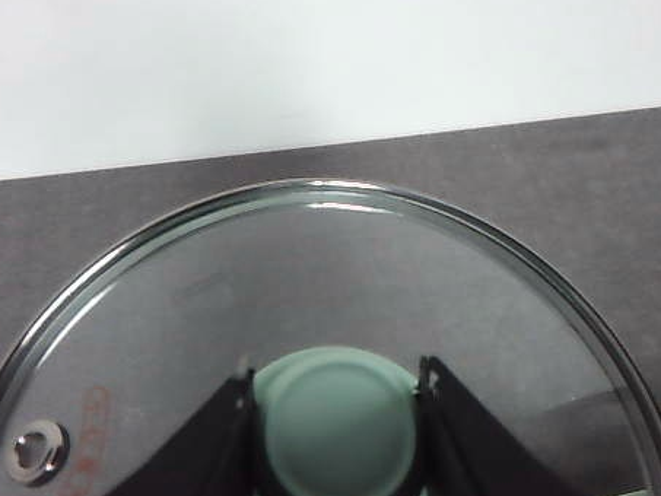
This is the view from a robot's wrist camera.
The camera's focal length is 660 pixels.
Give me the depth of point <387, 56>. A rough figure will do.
Around 19 inches.
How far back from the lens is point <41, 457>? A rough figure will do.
Around 6 inches.
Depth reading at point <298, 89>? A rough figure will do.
Around 20 inches.
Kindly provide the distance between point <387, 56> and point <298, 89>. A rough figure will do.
Around 3 inches.
